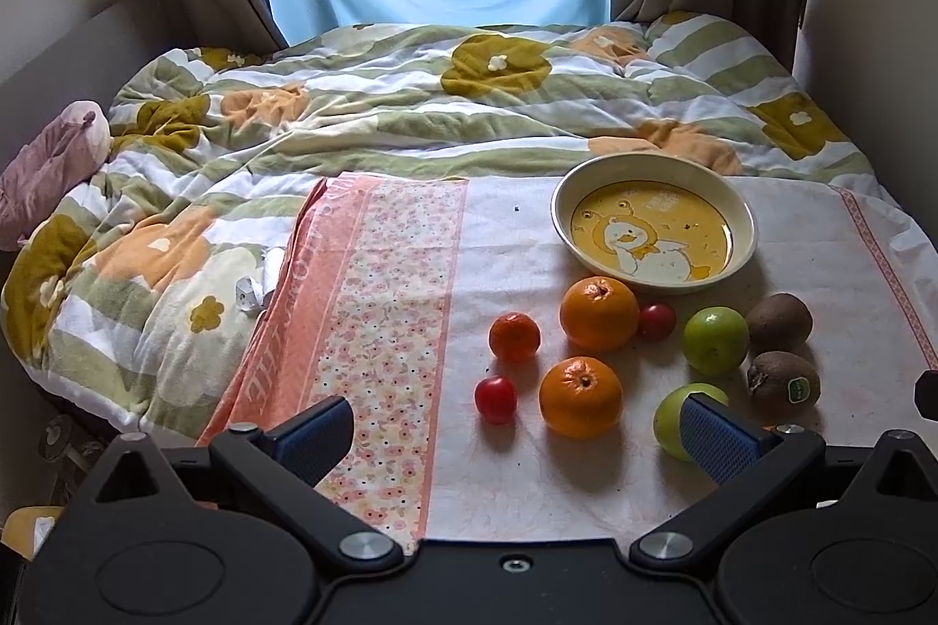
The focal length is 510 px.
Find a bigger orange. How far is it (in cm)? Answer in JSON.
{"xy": [579, 390], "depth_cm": 32.7}
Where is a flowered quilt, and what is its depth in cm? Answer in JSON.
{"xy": [124, 314], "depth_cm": 66.0}
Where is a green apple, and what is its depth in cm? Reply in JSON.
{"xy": [715, 335], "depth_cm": 35.1}
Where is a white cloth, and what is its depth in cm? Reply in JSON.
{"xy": [503, 483], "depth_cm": 32.7}
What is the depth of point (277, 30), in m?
1.424
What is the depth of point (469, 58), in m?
1.111
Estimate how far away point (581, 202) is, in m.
0.511
